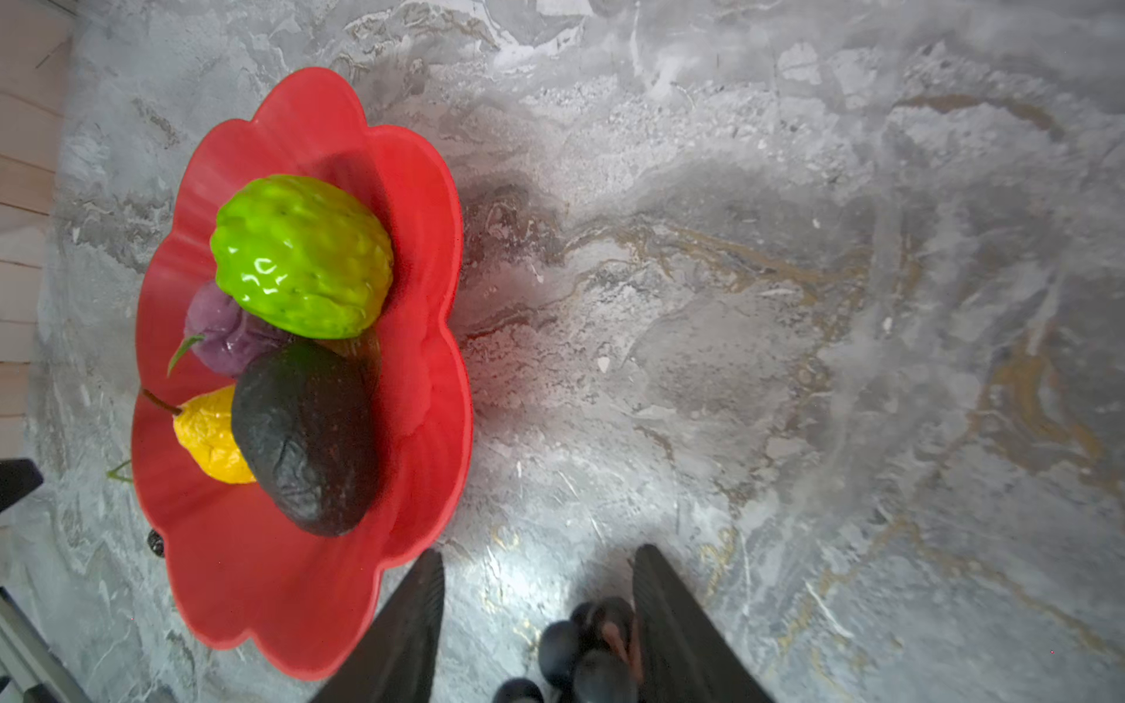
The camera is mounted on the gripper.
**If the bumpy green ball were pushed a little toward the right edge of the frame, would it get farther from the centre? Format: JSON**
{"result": "no"}

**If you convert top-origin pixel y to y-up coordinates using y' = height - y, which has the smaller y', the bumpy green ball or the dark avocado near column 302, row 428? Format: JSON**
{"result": "the dark avocado"}

